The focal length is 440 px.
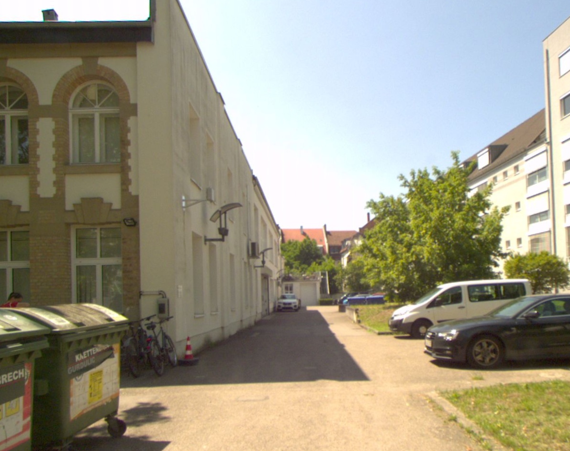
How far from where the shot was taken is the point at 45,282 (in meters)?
10.3

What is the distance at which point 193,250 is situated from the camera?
12.9 meters

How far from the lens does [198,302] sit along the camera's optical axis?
12.6m

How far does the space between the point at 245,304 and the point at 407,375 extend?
506 inches

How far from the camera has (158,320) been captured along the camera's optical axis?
384 inches

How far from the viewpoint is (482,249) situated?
2073 centimetres

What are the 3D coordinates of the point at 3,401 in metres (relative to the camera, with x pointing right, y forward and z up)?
(-1.93, 3.01, -1.22)

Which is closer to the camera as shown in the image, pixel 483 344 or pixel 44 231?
pixel 483 344

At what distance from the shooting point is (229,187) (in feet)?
62.5

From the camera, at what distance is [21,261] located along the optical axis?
36.6ft

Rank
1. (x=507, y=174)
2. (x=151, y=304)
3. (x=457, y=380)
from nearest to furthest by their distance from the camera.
(x=457, y=380) < (x=151, y=304) < (x=507, y=174)

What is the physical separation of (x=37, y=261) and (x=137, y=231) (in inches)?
94.3

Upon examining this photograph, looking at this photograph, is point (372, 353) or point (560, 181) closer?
point (372, 353)

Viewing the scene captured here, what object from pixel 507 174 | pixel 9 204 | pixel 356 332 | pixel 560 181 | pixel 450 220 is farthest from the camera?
pixel 507 174

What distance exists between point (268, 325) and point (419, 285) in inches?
347

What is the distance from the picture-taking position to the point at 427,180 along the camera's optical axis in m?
27.1

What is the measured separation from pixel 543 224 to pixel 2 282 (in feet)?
113

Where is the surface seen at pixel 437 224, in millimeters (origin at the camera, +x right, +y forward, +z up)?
(7523, 21029, 11)

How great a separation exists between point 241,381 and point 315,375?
1.46 m

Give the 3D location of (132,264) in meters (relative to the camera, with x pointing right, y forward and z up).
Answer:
(-3.45, 10.23, -0.95)

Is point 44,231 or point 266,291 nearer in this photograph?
point 44,231

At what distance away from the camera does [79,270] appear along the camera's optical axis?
10568 millimetres

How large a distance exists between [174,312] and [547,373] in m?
7.82
